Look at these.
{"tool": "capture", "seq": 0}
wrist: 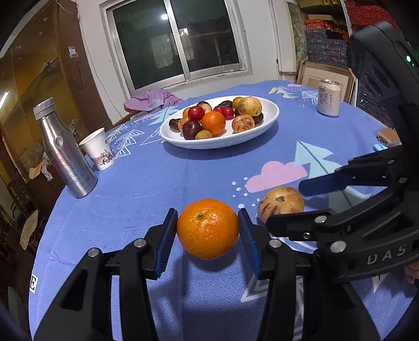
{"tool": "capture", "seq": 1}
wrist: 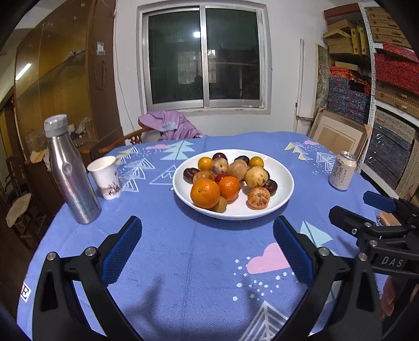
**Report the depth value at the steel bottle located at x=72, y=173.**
I'd estimate 213 millimetres.

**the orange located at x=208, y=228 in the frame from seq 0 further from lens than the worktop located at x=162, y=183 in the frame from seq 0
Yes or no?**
no

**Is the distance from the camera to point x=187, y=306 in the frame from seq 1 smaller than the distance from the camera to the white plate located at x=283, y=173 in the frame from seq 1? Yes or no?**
yes

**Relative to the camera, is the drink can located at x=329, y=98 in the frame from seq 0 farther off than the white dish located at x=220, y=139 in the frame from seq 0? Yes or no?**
yes

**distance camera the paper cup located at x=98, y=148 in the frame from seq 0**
About 300 millimetres.

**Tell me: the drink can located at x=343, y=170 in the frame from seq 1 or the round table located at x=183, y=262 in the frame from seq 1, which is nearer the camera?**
I'd say the round table.

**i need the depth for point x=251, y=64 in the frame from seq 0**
About 1196 millimetres.

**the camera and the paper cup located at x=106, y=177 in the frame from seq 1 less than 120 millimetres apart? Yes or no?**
no

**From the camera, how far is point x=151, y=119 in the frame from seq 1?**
Roughly 1074 millimetres.

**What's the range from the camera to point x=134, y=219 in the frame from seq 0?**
Its depth is about 197 millimetres.

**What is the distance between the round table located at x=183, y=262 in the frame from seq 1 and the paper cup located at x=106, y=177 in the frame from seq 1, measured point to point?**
Approximately 238 millimetres.

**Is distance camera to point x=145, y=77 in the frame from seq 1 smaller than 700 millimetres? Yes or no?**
no

